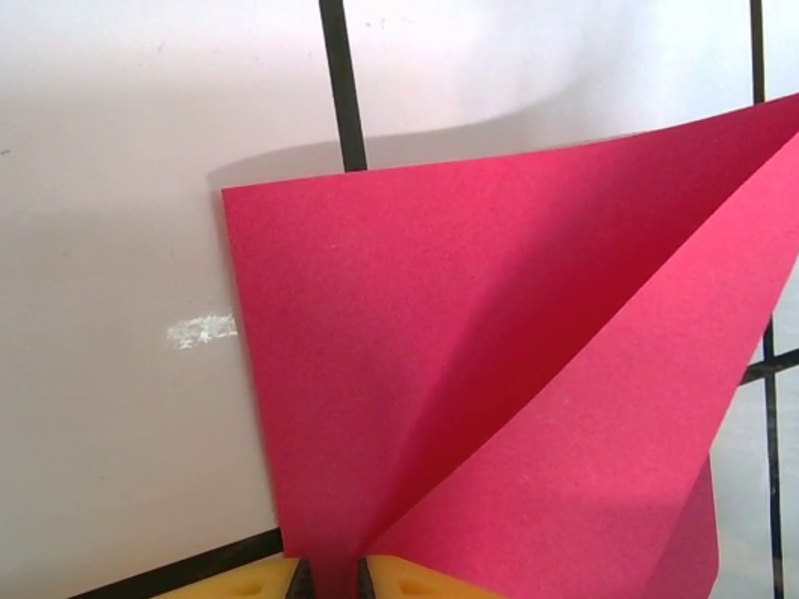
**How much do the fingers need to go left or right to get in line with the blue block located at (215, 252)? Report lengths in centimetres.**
not in frame

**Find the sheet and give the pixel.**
(476, 346)

